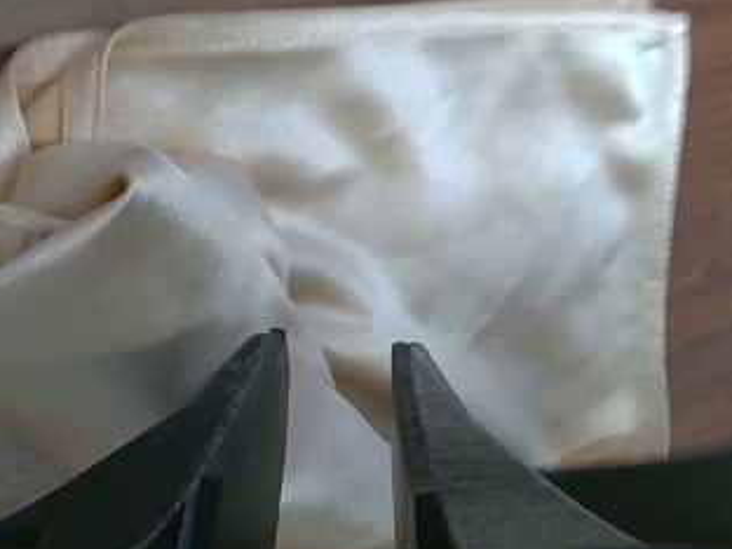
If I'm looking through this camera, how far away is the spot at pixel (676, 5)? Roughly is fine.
About 28 cm

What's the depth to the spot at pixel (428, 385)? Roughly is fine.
About 12 cm

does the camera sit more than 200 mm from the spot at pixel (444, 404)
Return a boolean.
False

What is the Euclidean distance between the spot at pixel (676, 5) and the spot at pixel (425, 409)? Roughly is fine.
About 22 cm

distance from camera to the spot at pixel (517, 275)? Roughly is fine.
About 26 cm

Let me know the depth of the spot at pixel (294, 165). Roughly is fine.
About 21 cm

